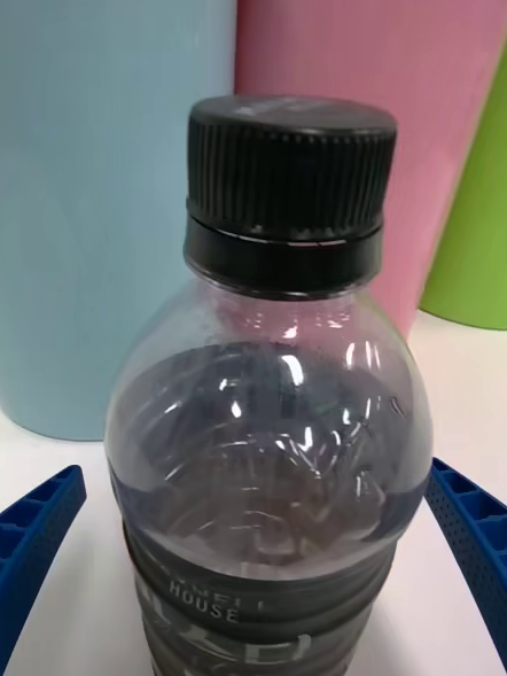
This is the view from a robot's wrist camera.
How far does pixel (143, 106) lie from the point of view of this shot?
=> About 17.0 centimeters.
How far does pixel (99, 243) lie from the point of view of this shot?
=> About 19.1 centimeters.
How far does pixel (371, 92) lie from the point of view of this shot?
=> About 21.3 centimeters.
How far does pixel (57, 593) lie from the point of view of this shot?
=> About 18.3 centimeters.
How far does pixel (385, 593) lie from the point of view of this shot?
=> About 18.7 centimeters.
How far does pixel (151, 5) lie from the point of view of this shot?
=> About 15.4 centimeters.
